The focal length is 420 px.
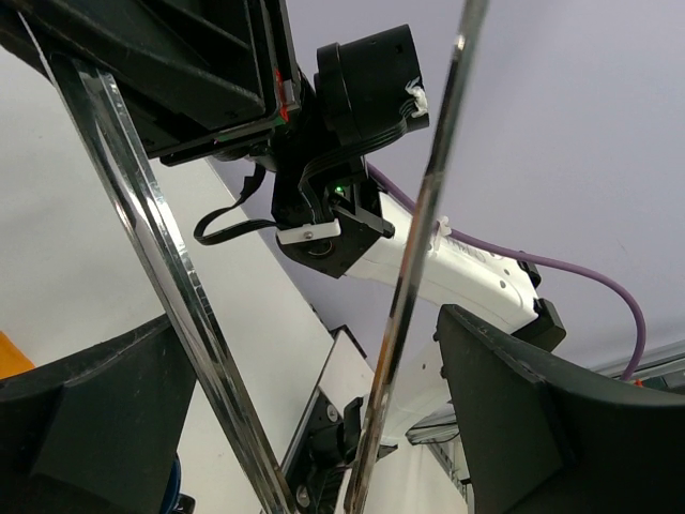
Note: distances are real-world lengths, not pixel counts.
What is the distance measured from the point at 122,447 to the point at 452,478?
1.126m

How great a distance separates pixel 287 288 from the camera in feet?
2.636

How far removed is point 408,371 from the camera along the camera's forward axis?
1.696ft

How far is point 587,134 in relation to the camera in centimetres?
64.3

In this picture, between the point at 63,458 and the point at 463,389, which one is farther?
the point at 463,389

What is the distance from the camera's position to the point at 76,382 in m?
0.078

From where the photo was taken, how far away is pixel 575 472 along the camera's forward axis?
6.6 centimetres

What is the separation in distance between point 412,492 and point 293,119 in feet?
2.811

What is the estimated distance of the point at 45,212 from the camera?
0.462 m

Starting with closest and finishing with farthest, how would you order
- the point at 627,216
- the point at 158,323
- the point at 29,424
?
the point at 29,424 < the point at 158,323 < the point at 627,216

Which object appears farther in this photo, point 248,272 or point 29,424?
point 248,272

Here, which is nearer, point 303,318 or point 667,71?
point 667,71

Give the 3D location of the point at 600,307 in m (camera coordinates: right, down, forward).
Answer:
(0.481, 0.081, 0.759)

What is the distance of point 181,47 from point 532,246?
2.400ft

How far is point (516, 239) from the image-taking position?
0.738m

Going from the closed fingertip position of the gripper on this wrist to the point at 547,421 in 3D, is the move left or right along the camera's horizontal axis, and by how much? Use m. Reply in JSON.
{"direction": "right", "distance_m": 0.043}

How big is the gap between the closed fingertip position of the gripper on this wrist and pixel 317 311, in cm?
77.3

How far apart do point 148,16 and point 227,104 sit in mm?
30

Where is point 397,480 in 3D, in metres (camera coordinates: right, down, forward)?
(0.119, 0.432, 0.830)

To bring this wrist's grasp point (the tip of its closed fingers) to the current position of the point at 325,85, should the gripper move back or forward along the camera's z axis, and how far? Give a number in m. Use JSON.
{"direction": "forward", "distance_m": 0.071}

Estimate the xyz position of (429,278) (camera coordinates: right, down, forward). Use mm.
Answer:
(73, 12, 333)

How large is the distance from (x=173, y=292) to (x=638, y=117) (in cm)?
74.7

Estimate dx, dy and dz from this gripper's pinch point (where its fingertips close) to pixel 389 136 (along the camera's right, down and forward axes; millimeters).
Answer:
(35, -90, 91)

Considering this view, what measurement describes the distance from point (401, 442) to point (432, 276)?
2.264 feet

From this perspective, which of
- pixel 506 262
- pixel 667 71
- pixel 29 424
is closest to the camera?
pixel 29 424

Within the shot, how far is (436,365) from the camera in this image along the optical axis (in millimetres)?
469

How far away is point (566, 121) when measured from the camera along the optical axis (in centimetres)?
64.2
